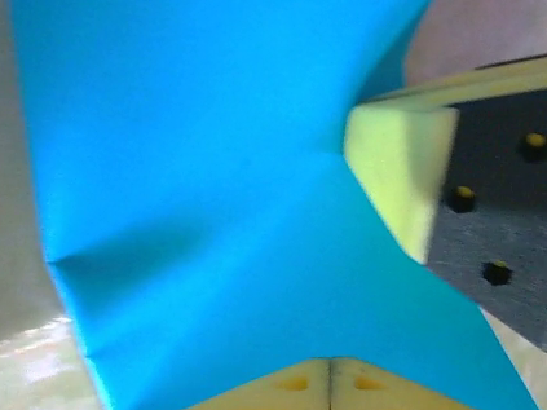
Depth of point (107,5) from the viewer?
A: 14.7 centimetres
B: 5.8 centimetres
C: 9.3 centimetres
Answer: C: 9.3 centimetres
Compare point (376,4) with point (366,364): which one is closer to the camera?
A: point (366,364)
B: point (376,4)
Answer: A: point (366,364)
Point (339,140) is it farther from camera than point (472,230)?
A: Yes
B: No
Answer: A: Yes
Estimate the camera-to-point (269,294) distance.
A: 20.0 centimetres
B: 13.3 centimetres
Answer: B: 13.3 centimetres
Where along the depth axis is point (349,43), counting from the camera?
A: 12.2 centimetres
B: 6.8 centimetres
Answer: A: 12.2 centimetres
